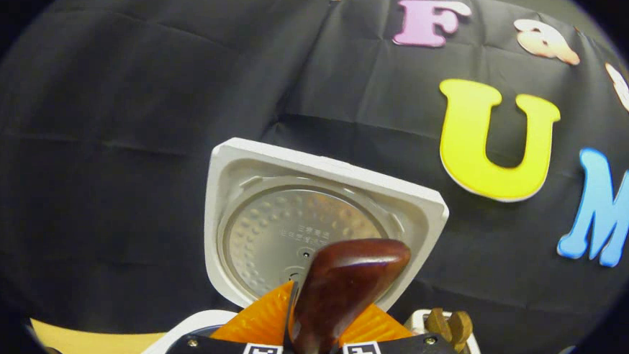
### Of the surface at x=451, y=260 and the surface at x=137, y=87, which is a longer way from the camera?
The surface at x=137, y=87.

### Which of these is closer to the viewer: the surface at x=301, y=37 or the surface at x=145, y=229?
The surface at x=145, y=229.

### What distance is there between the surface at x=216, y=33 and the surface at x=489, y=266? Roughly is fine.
103 centimeters.

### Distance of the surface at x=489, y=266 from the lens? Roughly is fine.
35 centimeters.

